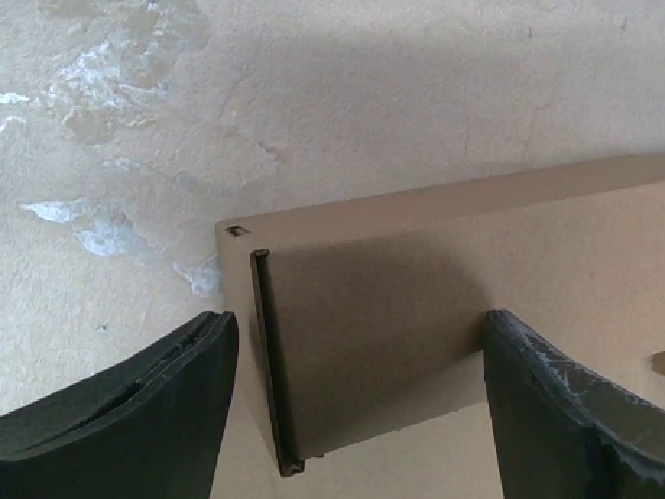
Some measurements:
When the point at (415, 154) and the plain brown cardboard paper box near (577, 230) are compared by camera distance, the farther is the point at (415, 154).
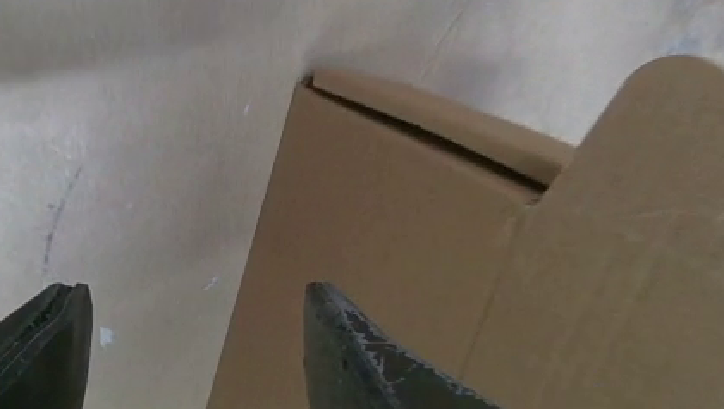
When the point at (42, 378) and the point at (413, 205) are compared by camera distance, the farther is the point at (413, 205).
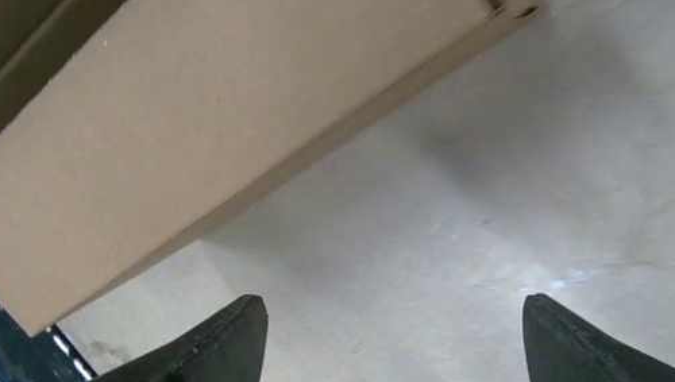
When the paper box near (207, 87) and the point at (388, 243) are compared by camera distance, the farther is the point at (388, 243).
